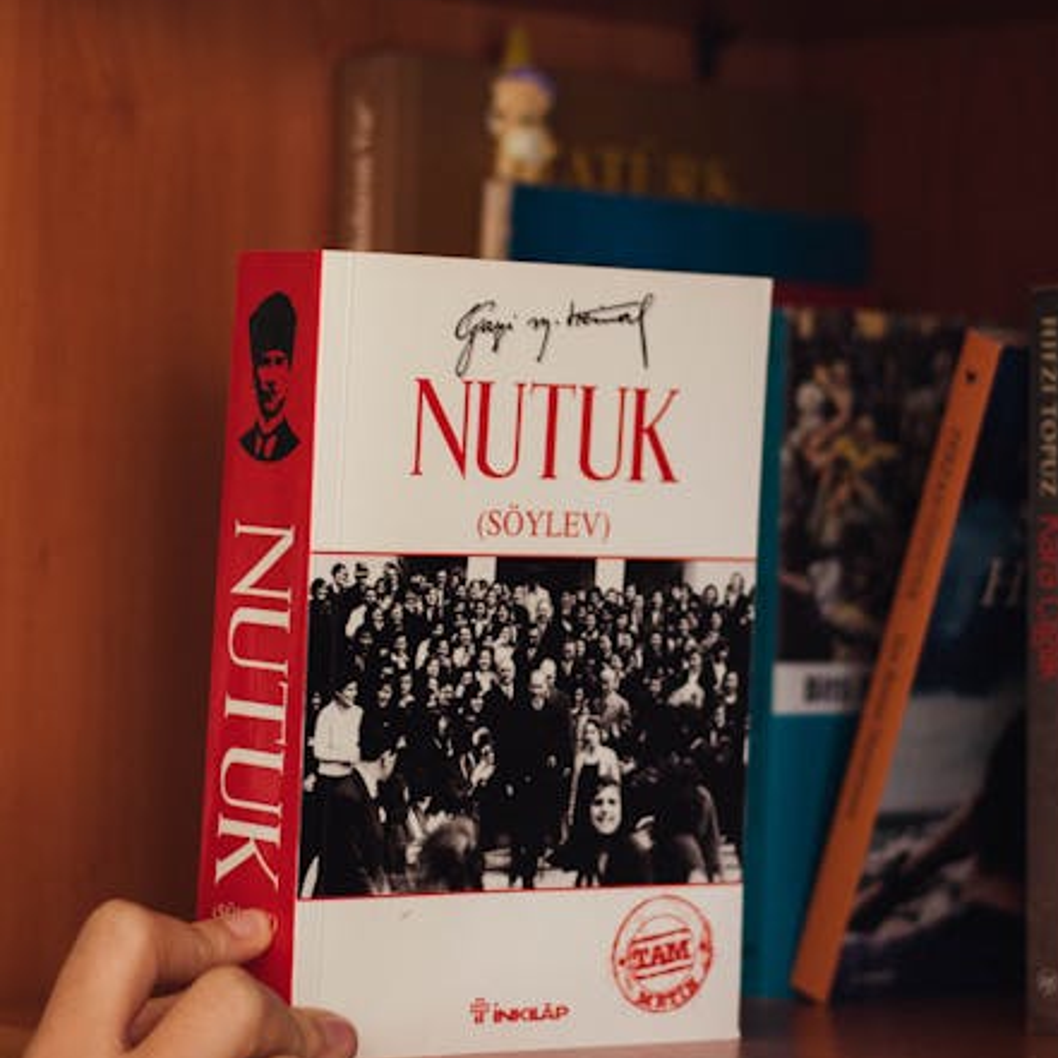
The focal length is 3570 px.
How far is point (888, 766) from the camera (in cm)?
103.3
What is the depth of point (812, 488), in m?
1.049
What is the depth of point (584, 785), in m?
0.948
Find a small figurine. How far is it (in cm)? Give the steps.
Position in the image: (521, 118)
Endpoints: (517, 29), (524, 183)
Apparent size = sqrt((524 - 517)**2 + (183 - 29)**2) = 154 px
Physical size ~ 4.9 cm
Distance from the camera = focal length * physical size / apparent size = 3570 * 4.9 / 154 = 113.6 cm
